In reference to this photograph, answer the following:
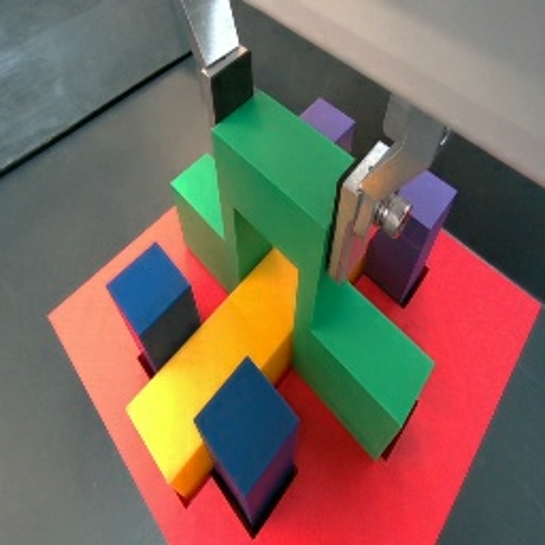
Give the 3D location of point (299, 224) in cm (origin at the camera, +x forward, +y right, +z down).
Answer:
(12.9, 1.3, -1.4)

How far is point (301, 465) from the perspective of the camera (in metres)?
0.173

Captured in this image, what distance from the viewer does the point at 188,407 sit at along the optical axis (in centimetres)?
16.0

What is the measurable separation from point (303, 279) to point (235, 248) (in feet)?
0.171

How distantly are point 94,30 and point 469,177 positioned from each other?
429mm

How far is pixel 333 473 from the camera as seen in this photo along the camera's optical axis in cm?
17.1

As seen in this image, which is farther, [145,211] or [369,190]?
[145,211]

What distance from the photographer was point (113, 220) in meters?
0.328

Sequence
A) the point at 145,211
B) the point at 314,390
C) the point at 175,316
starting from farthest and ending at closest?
the point at 145,211
the point at 314,390
the point at 175,316

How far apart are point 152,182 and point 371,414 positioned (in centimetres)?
28.6

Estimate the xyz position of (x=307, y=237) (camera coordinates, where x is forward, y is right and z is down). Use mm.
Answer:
(128, 16, -10)

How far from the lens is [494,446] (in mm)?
227

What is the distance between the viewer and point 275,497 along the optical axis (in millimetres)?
177

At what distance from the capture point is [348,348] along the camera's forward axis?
0.159 metres

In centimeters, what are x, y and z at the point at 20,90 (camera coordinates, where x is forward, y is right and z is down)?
(36.4, -27.2, -15.1)

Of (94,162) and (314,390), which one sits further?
(94,162)

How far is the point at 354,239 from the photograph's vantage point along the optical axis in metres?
0.124

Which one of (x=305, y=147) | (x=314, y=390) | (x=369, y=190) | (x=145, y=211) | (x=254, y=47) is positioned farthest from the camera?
(x=254, y=47)

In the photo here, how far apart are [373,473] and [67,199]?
0.341 metres

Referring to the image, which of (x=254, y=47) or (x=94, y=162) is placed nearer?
(x=94, y=162)

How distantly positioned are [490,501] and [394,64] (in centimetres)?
23.4

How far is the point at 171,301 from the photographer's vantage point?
6.12 inches

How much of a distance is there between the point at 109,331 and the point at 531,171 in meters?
0.217
